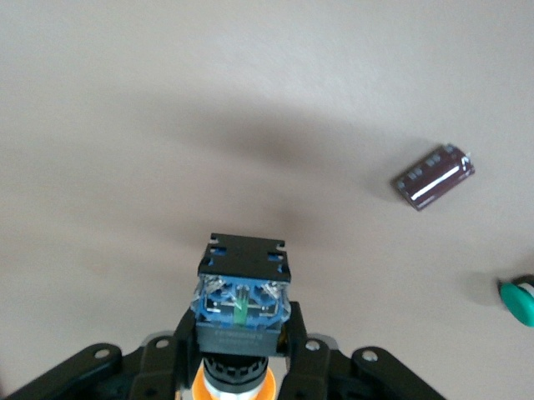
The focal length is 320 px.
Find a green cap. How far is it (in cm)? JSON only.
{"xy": [521, 301], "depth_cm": 27.2}
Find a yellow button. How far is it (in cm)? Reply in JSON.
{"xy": [270, 387], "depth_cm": 15.6}
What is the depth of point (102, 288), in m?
0.326
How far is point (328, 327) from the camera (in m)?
0.320
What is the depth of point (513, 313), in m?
0.286
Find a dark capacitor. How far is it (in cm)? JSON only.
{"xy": [435, 177], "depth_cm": 24.5}
